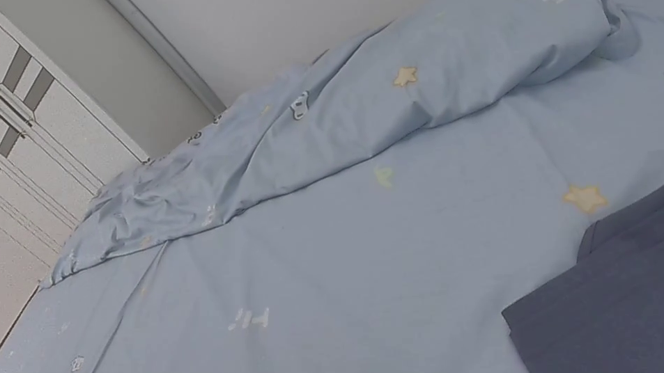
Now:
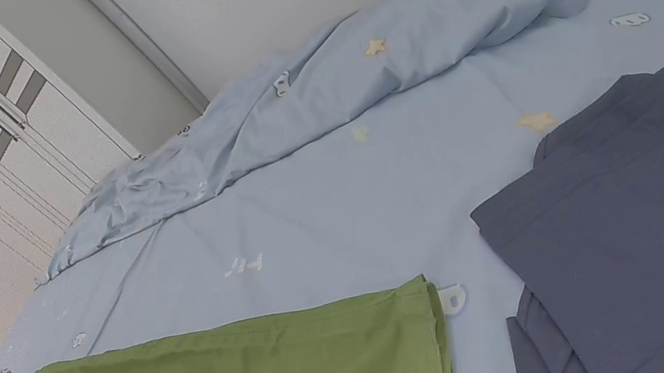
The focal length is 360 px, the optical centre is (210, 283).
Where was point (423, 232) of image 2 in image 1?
[447, 321]
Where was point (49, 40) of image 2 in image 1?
[58, 35]
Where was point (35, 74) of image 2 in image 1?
[43, 72]
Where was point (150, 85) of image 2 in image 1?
[161, 84]
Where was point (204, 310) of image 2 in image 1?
[205, 363]
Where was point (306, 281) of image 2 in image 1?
[314, 355]
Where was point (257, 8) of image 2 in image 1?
[275, 8]
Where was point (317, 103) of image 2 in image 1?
[337, 134]
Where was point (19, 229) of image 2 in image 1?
[25, 224]
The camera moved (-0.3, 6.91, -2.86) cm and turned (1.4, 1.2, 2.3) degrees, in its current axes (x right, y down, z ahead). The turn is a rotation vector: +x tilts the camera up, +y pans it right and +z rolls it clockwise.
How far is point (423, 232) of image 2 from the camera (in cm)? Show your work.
Same point in image 1: (447, 321)
Lens distortion: too large to triangulate
Depth ≈ 27.1 cm
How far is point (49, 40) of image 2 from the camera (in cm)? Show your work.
Same point in image 1: (58, 35)
Lens distortion: too large to triangulate
Depth ≈ 115.8 cm
